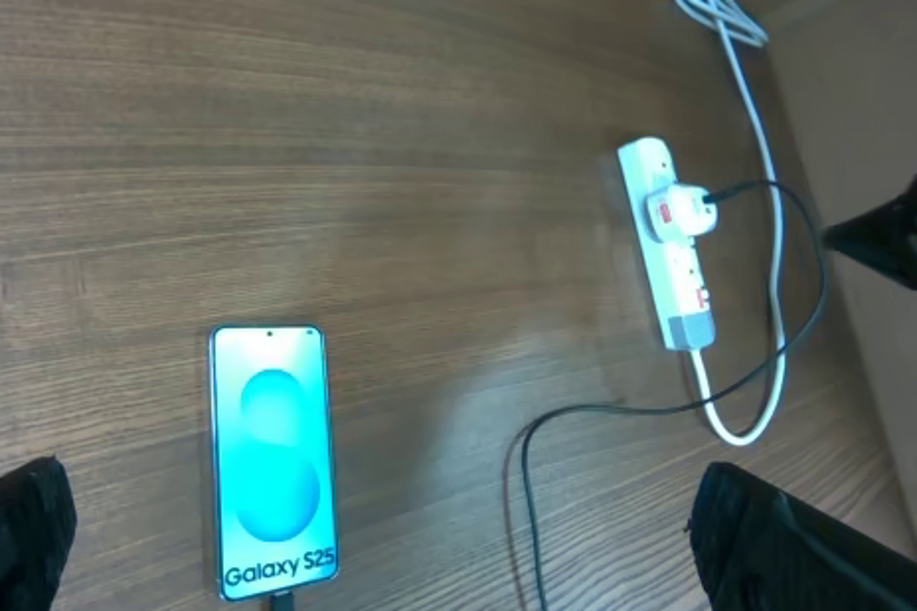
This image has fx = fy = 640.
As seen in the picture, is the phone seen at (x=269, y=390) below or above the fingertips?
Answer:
above
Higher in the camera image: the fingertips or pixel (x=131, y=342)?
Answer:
pixel (x=131, y=342)
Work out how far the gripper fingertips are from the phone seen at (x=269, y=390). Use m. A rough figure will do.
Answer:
0.28
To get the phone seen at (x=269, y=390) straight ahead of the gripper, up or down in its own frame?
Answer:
down
